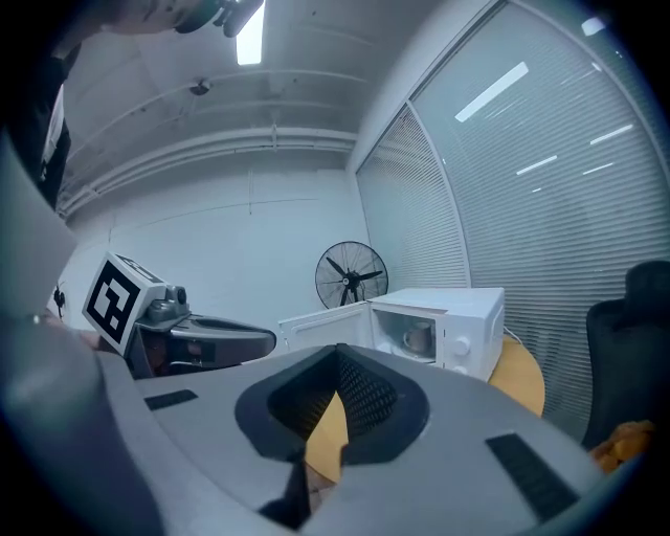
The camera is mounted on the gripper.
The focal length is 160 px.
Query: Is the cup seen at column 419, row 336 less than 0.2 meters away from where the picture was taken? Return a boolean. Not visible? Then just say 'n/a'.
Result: false
